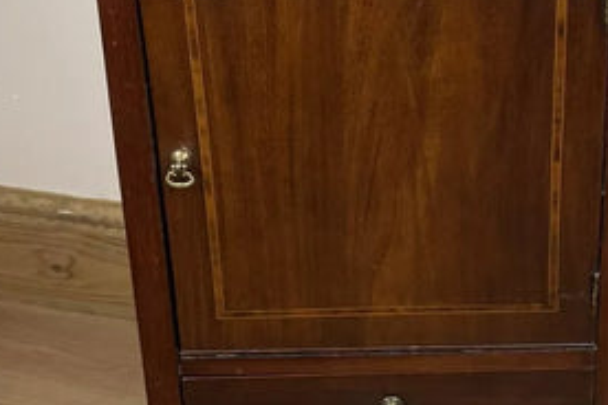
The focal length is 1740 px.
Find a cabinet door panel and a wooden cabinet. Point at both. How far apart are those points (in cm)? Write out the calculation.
Cabinet door panel: at (382, 133), depth ≈ 116.6 cm
Wooden cabinet: at (382, 192), depth ≈ 118.3 cm
Difference across the image ≈ 4.2 cm
Depth difference = 118.3 - 116.6 = 1.7 cm
Straight-line distance = √(difference across the image² + depth difference²) = √(4.2² + 1.7²) = 4.5 cm
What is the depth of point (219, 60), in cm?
114.2
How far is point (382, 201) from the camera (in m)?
1.19
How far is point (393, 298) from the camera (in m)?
1.21
